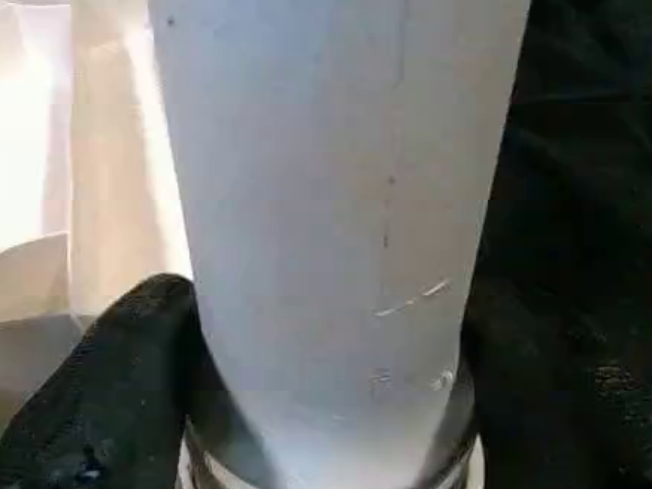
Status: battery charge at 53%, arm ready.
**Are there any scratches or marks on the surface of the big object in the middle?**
Yes, there are a few scratches and small dark marks on it.

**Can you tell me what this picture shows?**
A close-up of a pale, scuffed, tube-like object between dark gripper fingers, with a bright area on the left and a dark one on the right.

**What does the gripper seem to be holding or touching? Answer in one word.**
Tube

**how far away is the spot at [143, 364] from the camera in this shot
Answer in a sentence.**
Its depth is about 71 mm.

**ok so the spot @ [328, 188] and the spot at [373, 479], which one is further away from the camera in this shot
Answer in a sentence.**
That would be the spot at [373, 479].

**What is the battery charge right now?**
The battery charge is 53%.

